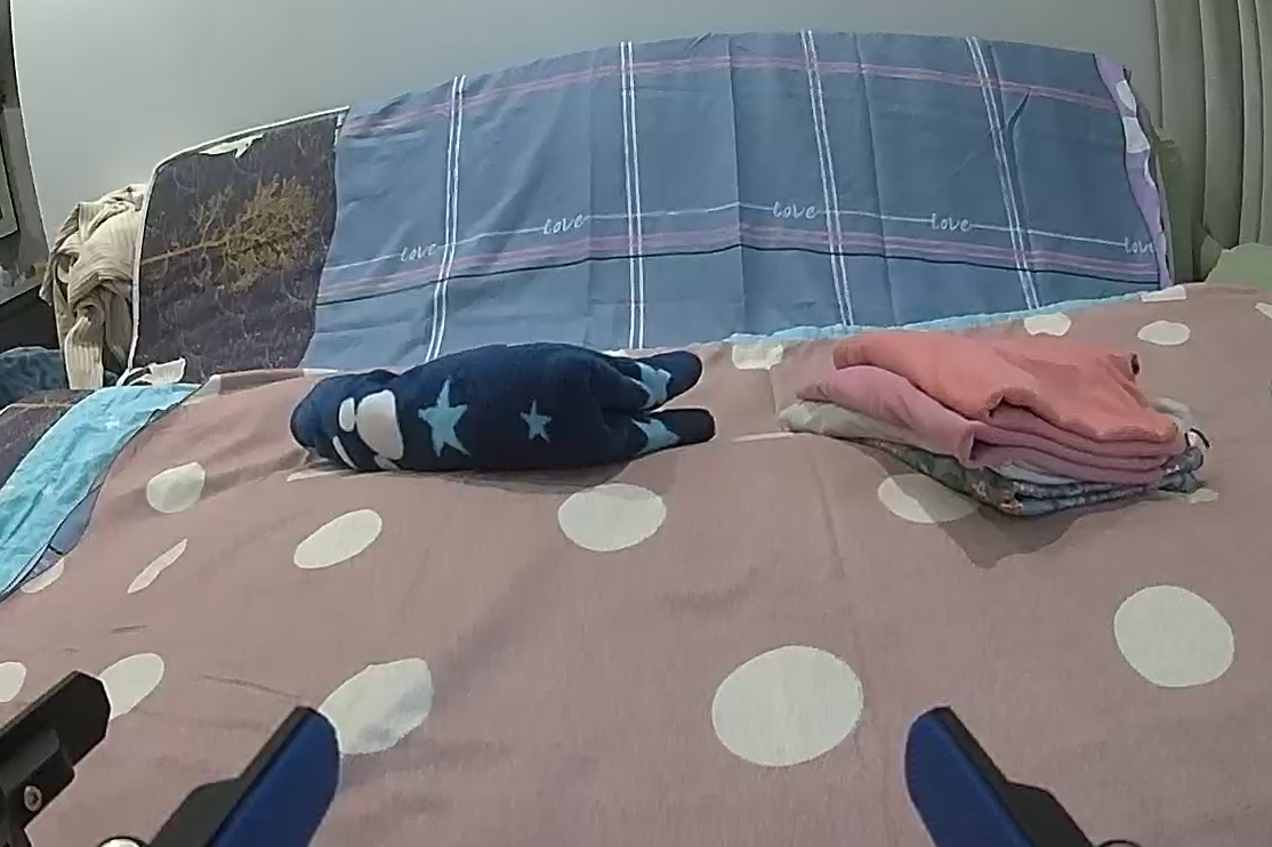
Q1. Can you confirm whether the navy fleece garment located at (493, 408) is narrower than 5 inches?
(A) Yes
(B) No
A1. (A)

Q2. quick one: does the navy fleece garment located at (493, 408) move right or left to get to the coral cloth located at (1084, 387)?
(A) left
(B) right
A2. (B)

